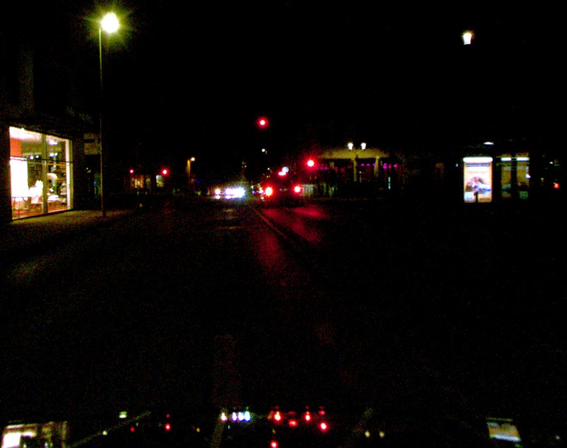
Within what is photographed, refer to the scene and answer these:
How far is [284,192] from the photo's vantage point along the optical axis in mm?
24160

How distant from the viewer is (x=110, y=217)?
1818 cm

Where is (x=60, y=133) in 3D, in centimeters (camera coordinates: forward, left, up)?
(1767, 994, 396)

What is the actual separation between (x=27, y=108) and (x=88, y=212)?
20.8 feet

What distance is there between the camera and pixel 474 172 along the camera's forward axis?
19169 millimetres

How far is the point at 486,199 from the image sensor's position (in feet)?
63.6

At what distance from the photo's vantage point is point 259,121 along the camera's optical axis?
111 ft

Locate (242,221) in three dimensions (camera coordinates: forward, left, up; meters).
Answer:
(17.30, 1.80, 0.09)

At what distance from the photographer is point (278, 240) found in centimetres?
1182

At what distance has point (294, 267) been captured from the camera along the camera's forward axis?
831cm

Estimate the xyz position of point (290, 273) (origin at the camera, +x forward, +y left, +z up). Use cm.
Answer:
(780, -4, -86)

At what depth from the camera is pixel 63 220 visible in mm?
16190

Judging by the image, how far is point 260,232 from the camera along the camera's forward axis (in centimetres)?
1368
